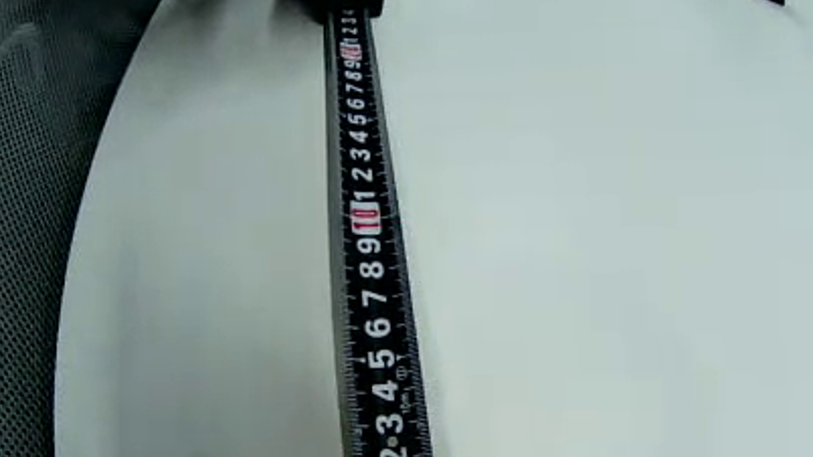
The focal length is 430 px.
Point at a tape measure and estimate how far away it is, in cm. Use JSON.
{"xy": [383, 397], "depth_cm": 12.4}
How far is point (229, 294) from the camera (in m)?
0.154
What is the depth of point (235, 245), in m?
0.161
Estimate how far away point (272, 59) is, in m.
0.201
